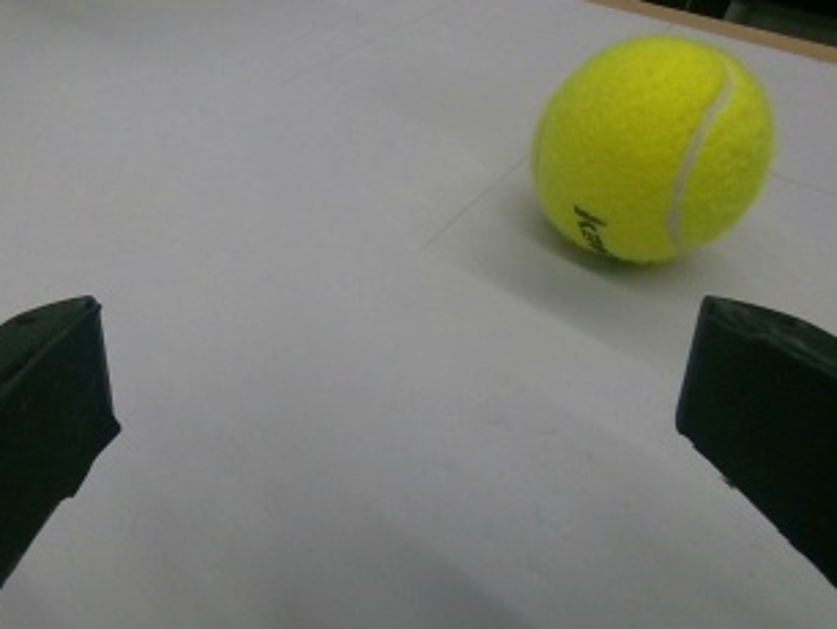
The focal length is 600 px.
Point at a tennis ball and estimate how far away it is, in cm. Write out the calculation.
Pixel: (652, 132)
Edge pixels: (615, 258), (688, 40)
Size in pixels = √((688 − 615)² + (258 − 40)²) = 230 px
Actual size ≈ 6.1 cm
Distance = focal length × actual size / size in pixels = 600 × 6.1 / 230 = 15.9 cm
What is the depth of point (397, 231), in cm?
20.4
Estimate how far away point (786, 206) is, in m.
0.22
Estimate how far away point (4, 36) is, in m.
0.31
